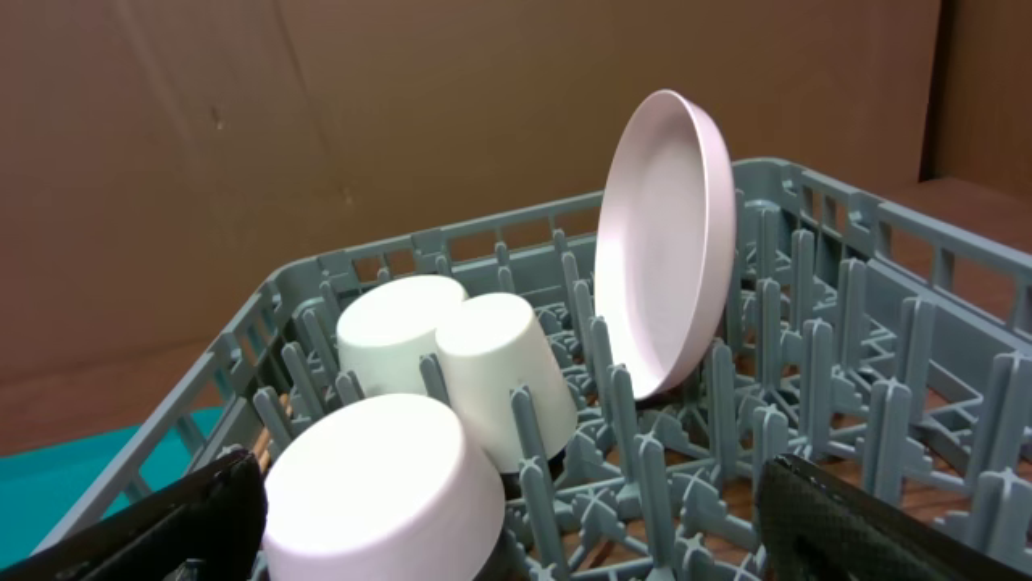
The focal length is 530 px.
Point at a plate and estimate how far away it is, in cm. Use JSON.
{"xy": [665, 250], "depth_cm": 33.9}
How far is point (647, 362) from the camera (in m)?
0.335
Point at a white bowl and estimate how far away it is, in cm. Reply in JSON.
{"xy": [384, 494], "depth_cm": 21.6}
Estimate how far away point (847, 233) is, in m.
0.386
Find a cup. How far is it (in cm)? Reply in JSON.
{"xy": [495, 355], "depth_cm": 26.8}
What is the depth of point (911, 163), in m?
0.604
